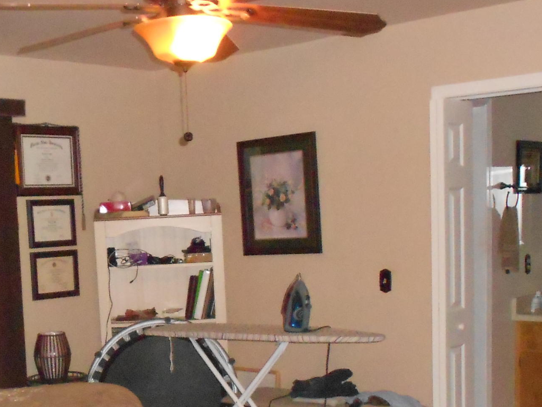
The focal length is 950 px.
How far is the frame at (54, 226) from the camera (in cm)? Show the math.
Opposite edges: (27, 223), (76, 223)
Actual size ≈ 28.7 cm
Apparent size = 76 − 27 = 49 px
Distance = focal length × actual size / apparent size = 950 × 28.7 / 49 = 556.4 cm
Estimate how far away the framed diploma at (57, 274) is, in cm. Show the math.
Opposite edges: (54, 251), (54, 298)
Actual size ≈ 27.7 cm
Apparent size = 298 − 251 = 47 px
Distance = focal length × actual size / apparent size = 950 × 27.7 / 47 = 559.9 cm
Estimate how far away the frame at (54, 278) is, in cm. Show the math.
Opposite edges: (54, 251), (54, 298)
Actual size ≈ 27.6 cm
Apparent size = 298 − 251 = 47 px
Distance = focal length × actual size / apparent size = 950 × 27.6 / 47 = 557.9 cm
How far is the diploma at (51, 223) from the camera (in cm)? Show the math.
Opposite edges: (27, 223), (76, 223)
Actual size ≈ 28.7 cm
Apparent size = 76 − 27 = 49 px
Distance = focal length × actual size / apparent size = 950 × 28.7 / 49 = 556.4 cm
